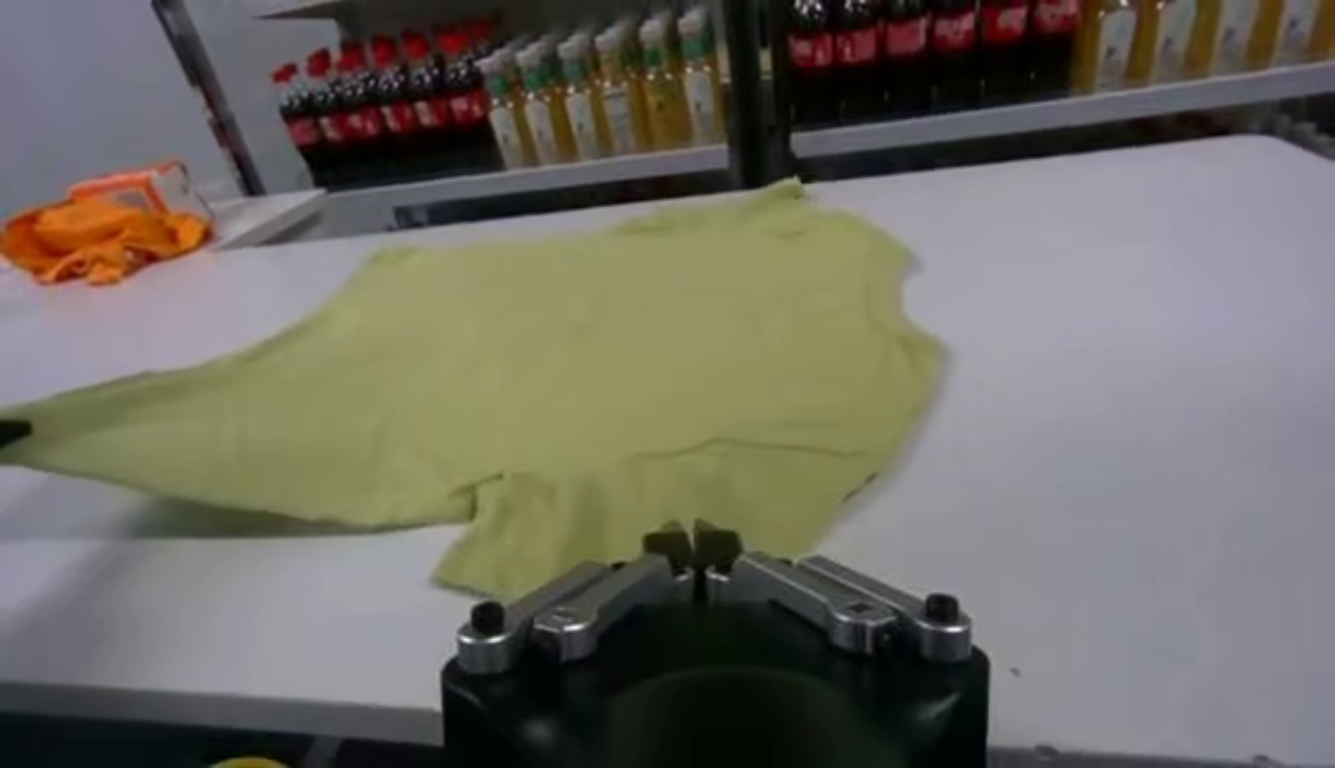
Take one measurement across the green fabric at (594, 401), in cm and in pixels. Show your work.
Real span ≈ 47.8 cm
Endpoints: (119, 483), (935, 343)
Span in the image = √((935 − 119)² + (483 − 343)²) = 828 px
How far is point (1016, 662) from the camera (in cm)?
24.4
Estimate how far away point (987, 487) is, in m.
0.317
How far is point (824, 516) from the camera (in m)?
0.315
